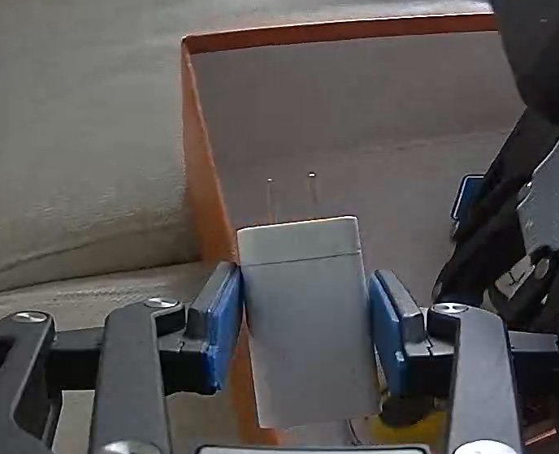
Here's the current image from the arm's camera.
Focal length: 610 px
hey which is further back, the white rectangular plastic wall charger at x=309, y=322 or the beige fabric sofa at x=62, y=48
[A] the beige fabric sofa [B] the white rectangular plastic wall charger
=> A
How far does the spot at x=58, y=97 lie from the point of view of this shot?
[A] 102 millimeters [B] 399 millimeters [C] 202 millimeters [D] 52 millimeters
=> B
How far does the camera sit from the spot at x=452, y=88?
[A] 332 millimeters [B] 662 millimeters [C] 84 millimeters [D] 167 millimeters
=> A
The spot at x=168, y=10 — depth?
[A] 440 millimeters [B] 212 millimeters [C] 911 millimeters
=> A
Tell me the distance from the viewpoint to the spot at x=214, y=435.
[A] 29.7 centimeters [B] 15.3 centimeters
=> A
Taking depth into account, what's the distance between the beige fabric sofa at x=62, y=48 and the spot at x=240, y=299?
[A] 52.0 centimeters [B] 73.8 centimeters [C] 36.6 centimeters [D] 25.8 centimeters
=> C
